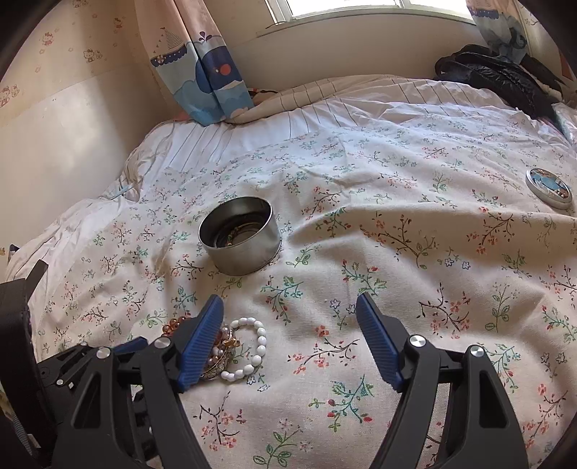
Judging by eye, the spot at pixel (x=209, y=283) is 26.1 cm from the camera.
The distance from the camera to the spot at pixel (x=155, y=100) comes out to 90.9 cm.
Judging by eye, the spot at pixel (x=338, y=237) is 24.1 cm from the camera.
